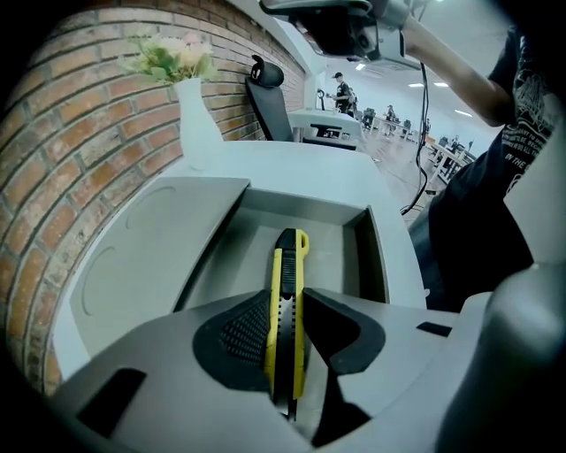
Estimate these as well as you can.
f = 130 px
Measured from the camera, the point at (330, 172) is 26.3 centimetres away.
Looking through the camera, the point at (334, 167) is about 28.1 centimetres away.
As the crow flies, the point at (265, 172) to the open grey box located at (349, 238) is 20.0 centimetres.
The straight-line distance between the point at (357, 280) and the point at (296, 117) is 153.9 centimetres.
The straight-line distance between the point at (334, 167) and the point at (233, 279) is 29.6 centimetres.
Measured from the camera, the open grey box located at (349, 238) is 16.0 centimetres away.
Subtracting the depth of the point at (240, 142) from that of the point at (296, 117) gives 71.3 centimetres.
